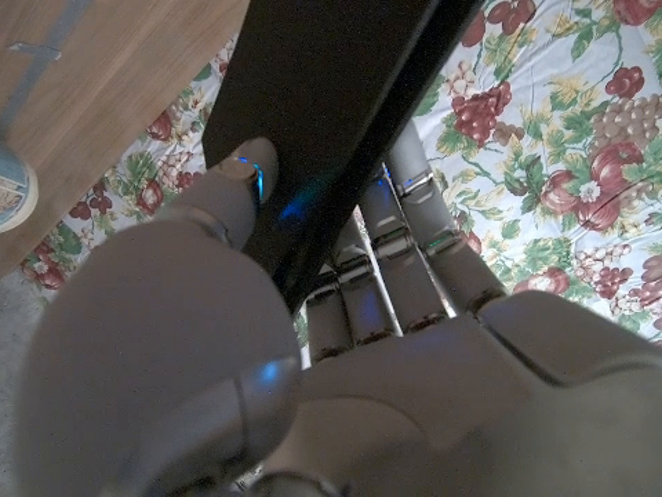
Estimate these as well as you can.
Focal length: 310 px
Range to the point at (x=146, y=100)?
0.554 m
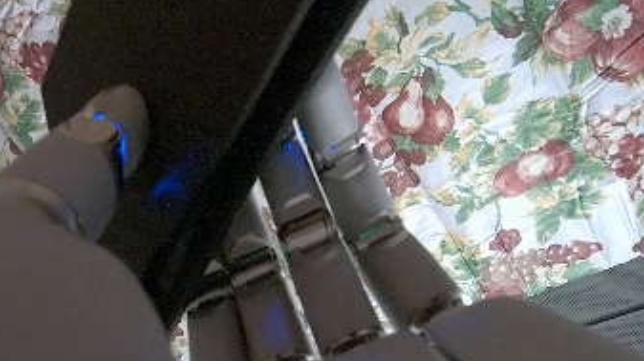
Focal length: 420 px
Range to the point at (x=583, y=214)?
0.695 m
